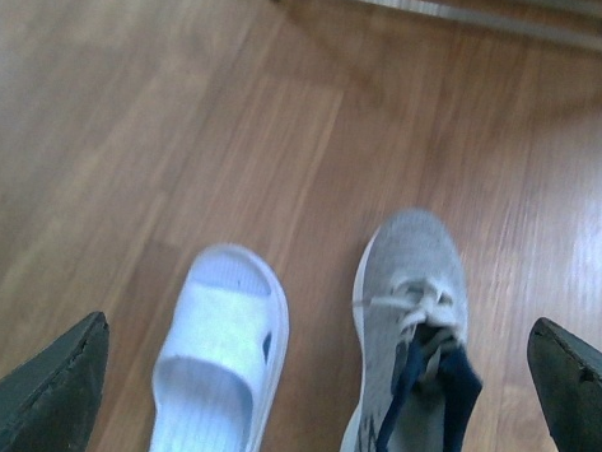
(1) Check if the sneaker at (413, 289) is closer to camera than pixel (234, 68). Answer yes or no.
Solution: yes
